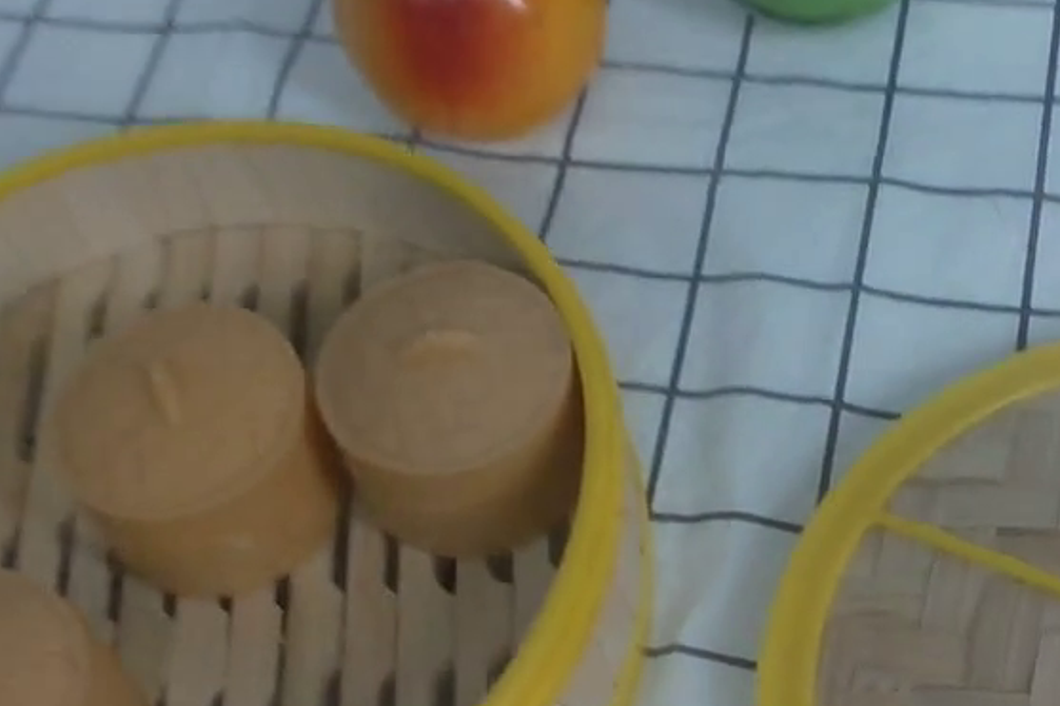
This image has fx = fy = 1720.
Which direction, left or right, would a camera pan that heads toward the lid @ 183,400?
A. left B. right
Answer:
A.
Should a claim that the lid takes up less space than the steamer basket @ 394,699 be corrected?
A. yes B. no
Answer:
B.
Would it be wrong to call the lid the larger one compared with the steamer basket @ 394,699?
A. yes B. no
Answer:
A.
Which way should a virtual pan shift the view, right or left, so that the lid drifts toward the centre?
A. right B. left
Answer:
B.
